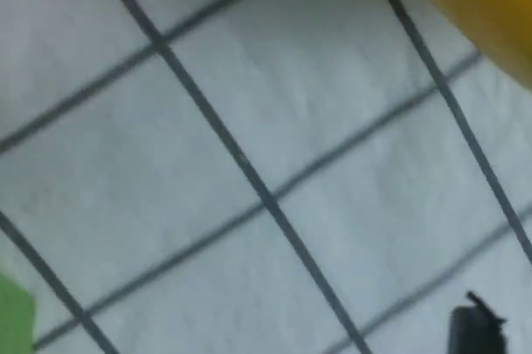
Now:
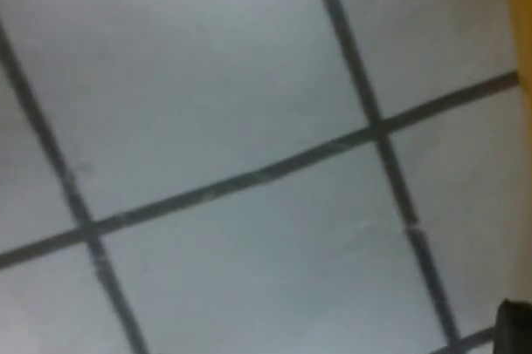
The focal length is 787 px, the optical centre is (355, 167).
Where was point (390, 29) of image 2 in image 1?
out of view
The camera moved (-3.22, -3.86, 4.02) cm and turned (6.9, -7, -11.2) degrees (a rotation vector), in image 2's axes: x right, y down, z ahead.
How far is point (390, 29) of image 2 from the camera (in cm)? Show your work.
In image 1: out of view, so can't triangulate
Depth: about 12.7 cm
